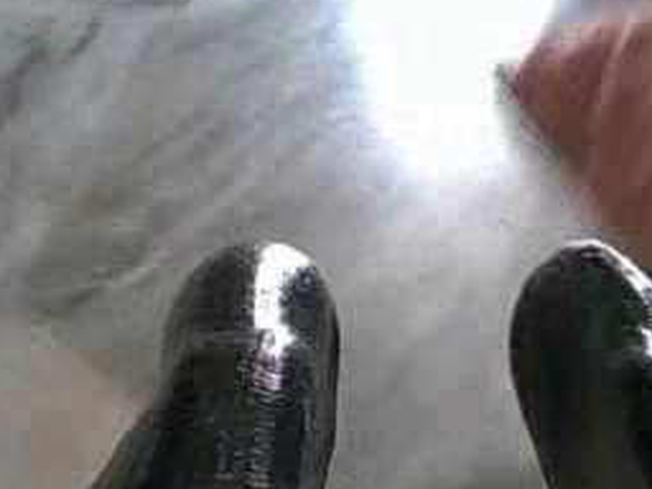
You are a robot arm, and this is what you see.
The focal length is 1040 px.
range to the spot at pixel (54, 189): 844 millimeters.
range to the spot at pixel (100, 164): 874 millimeters.
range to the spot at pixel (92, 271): 760 millimeters.
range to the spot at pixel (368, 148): 894 millimeters.
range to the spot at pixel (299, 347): 83 millimeters.
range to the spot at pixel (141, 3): 1139 millimeters.
